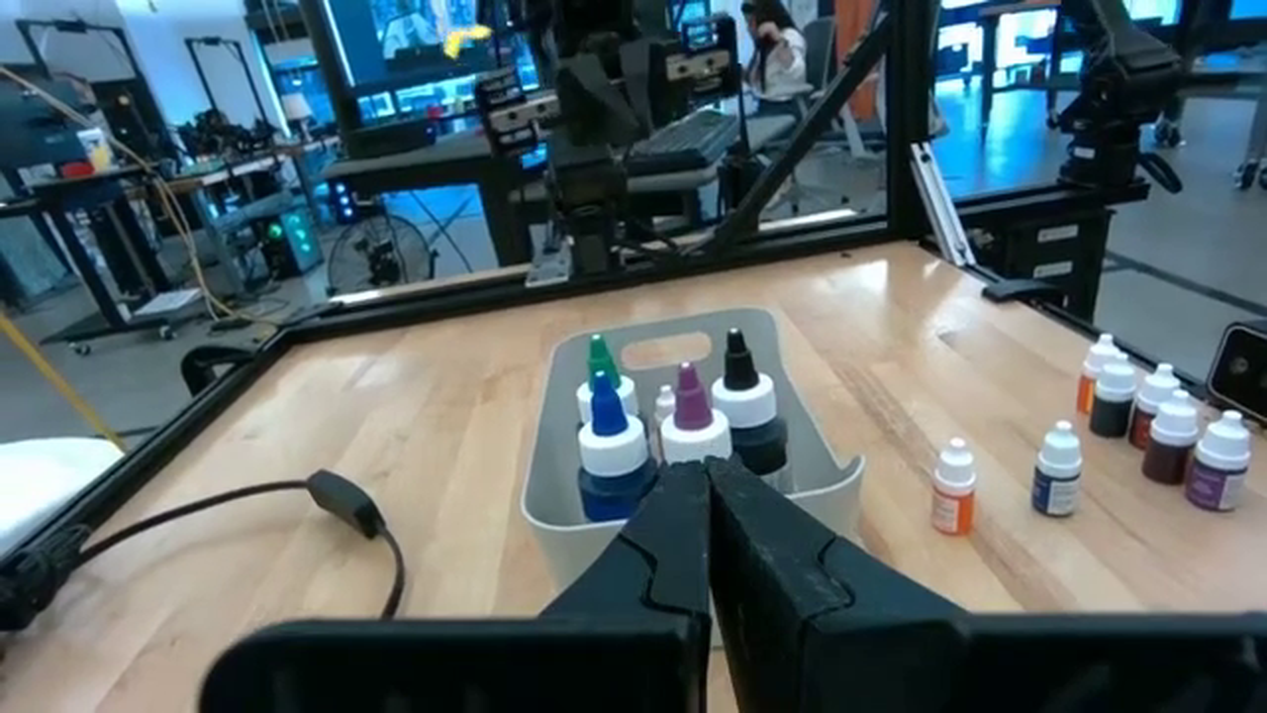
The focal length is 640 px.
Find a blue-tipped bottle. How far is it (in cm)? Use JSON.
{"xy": [618, 466], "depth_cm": 26.2}
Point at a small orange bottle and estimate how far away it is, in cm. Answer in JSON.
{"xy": [957, 474], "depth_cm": 31.2}
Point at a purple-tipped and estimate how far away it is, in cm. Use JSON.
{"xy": [693, 416], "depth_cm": 25.7}
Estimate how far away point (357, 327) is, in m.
0.739
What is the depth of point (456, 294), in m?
0.765
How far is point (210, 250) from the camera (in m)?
3.685
